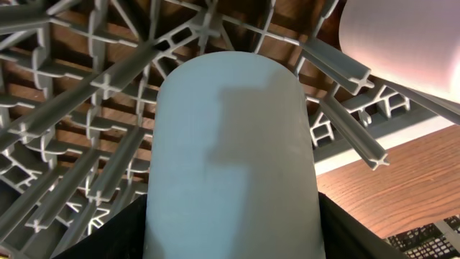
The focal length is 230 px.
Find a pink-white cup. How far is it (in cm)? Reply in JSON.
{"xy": [410, 43], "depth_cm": 11.3}
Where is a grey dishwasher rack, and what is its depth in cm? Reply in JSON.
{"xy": [77, 93], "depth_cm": 15.1}
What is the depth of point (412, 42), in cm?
11.1
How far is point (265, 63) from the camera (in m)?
0.086
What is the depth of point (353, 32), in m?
0.153
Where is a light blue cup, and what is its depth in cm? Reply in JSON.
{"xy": [230, 158], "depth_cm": 7.0}
